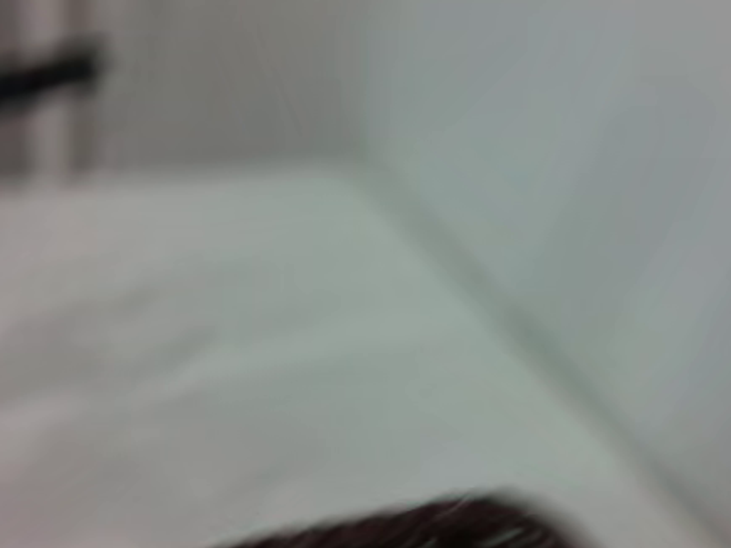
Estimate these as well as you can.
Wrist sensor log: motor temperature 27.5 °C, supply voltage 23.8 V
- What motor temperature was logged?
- 27.5 °C
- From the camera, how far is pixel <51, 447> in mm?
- 632 millimetres
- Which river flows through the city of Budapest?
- The Danube flows through Budapest.
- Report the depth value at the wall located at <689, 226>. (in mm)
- 662 millimetres
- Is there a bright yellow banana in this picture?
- No, there isn't.
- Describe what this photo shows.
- A very blurry view of a whitish surface beside a pale upright surface, with a dark brown textured object at the bottom edge and a black object at the upper left.
